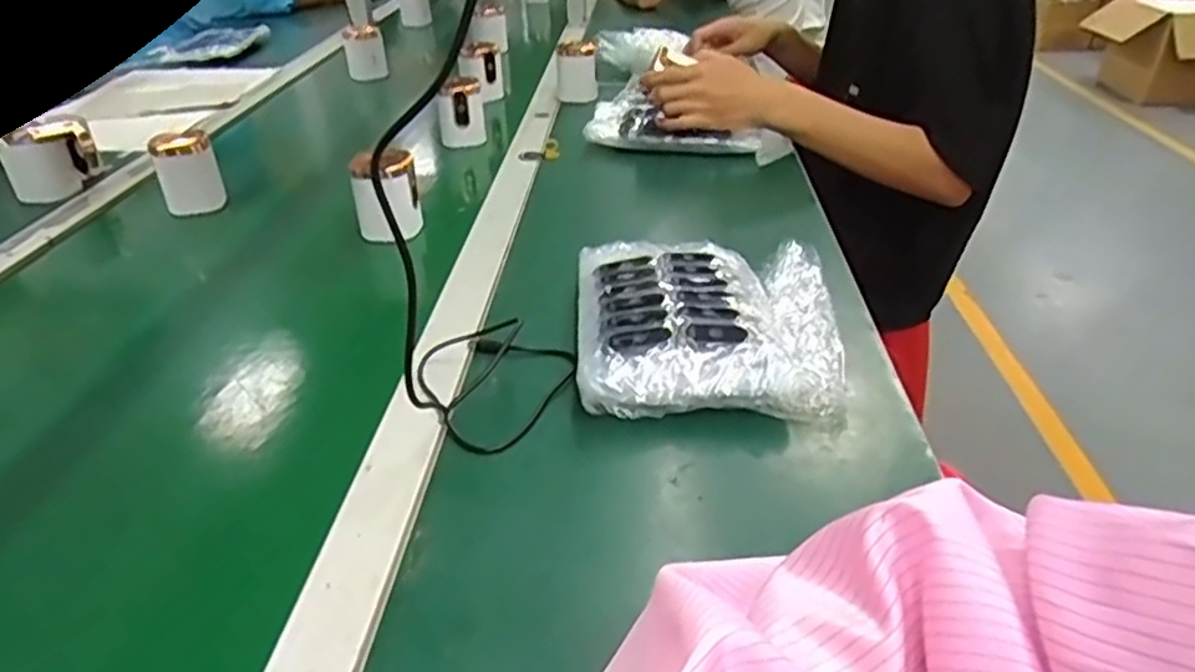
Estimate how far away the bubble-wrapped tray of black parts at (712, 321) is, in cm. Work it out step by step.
Endpoints: (576, 333), (840, 333)
Actual size ~ 19.0 cm
Size in the image = 840 - 576 = 264 px
Focal length ~ 790 px
Distance = focal length * actual size / size in the image = 790 * 19.0 / 264 = 56.9 cm
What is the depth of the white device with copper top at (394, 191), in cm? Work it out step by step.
Endpoints: (369, 151), (383, 243)
Actual size ~ 8.7 cm
Size in the image = sqrt((383 - 369)**2 + (243 - 151)**2) = 93 px
Distance = focal length * actual size / size in the image = 790 * 8.7 / 93 = 73.9 cm
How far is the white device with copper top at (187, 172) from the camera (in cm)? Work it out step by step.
Endpoints: (174, 131), (202, 215)
Actual size ~ 9.2 cm
Size in the image = sqrt((202 - 174)**2 + (215 - 131)**2) = 89 px
Distance = focal length * actual size / size in the image = 790 * 9.2 / 89 = 81.7 cm
